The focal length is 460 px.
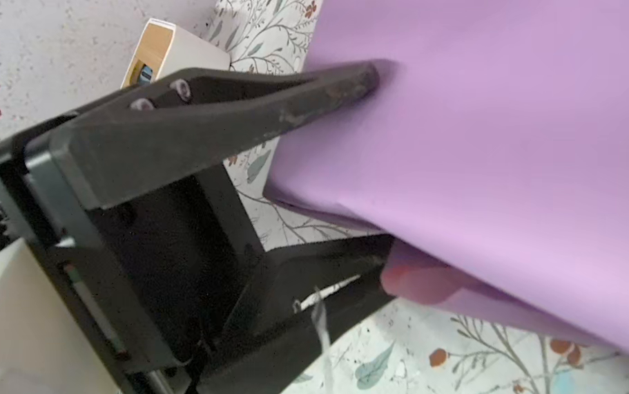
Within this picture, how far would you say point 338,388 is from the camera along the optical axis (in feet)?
0.702

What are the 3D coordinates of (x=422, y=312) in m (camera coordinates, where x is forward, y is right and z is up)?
(0.187, 0.044, -0.043)

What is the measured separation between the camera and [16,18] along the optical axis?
544 millimetres

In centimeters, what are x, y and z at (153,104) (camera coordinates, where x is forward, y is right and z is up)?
(13.4, -4.6, 2.5)

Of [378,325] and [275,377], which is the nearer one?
[275,377]

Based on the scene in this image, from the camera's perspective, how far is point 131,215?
138mm

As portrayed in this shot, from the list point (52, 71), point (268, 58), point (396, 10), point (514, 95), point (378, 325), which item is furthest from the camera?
point (52, 71)

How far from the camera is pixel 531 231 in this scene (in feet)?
0.233

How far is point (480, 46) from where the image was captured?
95 mm

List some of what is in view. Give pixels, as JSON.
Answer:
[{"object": "clear tape strip", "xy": [322, 316]}]

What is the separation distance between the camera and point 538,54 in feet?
0.268

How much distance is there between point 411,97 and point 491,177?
34mm

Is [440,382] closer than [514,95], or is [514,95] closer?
[514,95]

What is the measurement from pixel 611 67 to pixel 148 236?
0.405 feet

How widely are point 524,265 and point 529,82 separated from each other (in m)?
0.032

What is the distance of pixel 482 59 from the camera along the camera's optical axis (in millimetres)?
94

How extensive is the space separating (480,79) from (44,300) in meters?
0.123

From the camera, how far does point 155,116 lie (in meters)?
0.117
